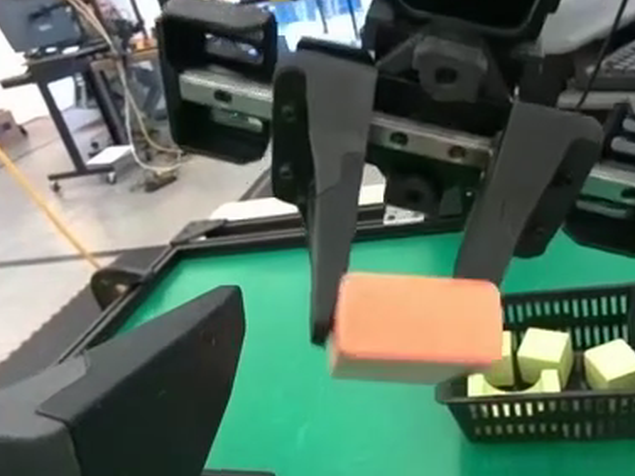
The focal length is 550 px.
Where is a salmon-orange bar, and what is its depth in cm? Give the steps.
Location: (419, 324)
Opposite edges: (335, 324), (502, 334)
Size in the image = sqrt((502 - 335)^2 + (334 - 324)^2) = 167 px
Physical size ≈ 4.2 cm
Distance = focal length * physical size / size in the image = 550 * 4.2 / 167 = 13.8 cm
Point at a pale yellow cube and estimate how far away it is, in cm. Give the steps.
Location: (546, 353)
Opposite edges: (517, 353), (572, 359)
Size in the image = sqrt((572 - 517)^2 + (359 - 353)^2) = 55 px
Physical size ≈ 4.2 cm
Distance = focal length * physical size / size in the image = 550 * 4.2 / 55 = 42.0 cm
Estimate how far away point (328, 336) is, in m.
0.157
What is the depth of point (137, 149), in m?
4.736
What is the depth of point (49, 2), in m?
4.404
